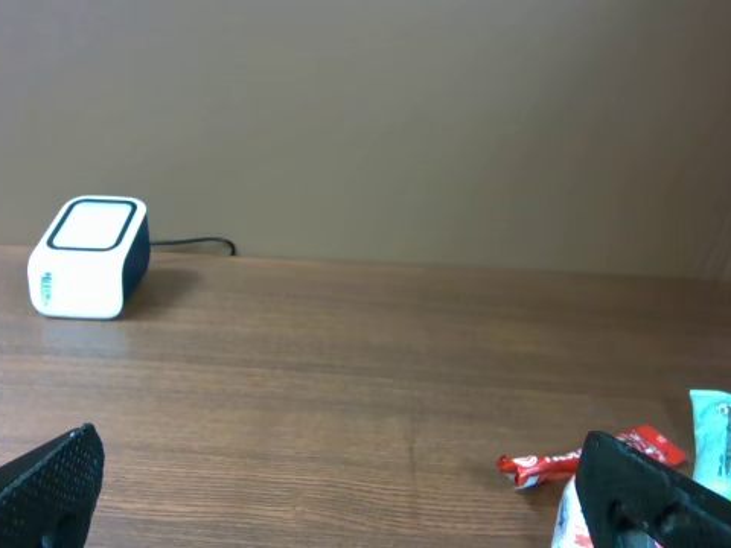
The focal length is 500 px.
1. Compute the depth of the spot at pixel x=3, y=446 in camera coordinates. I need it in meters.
about 0.319 metres
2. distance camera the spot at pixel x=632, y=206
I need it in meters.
about 0.632 metres
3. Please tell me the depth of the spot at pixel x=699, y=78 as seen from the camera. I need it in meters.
about 0.570 metres
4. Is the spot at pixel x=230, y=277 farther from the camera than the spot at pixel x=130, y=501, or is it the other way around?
the spot at pixel x=230, y=277
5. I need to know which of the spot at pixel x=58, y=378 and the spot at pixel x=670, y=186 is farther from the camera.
the spot at pixel x=670, y=186
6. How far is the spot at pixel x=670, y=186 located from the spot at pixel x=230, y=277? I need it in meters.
about 0.547 metres
